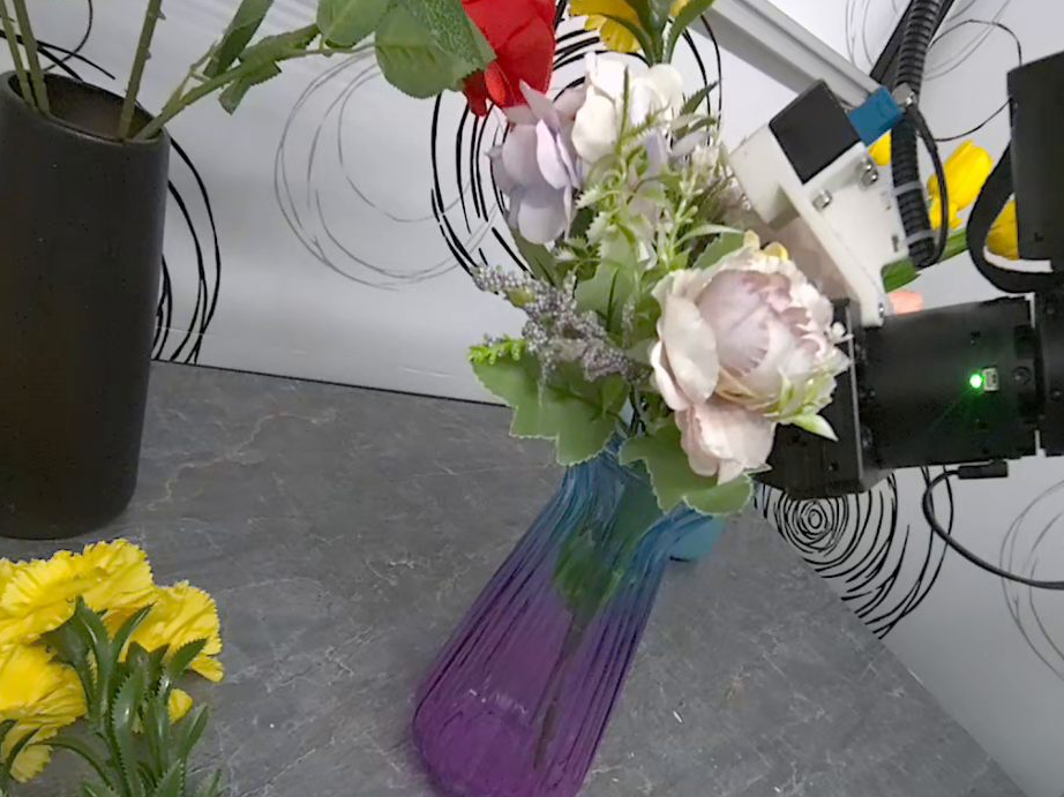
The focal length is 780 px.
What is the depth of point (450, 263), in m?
0.750
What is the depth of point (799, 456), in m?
0.293
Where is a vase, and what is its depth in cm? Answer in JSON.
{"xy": [55, 292], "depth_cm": 36.3}
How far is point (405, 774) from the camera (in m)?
0.417
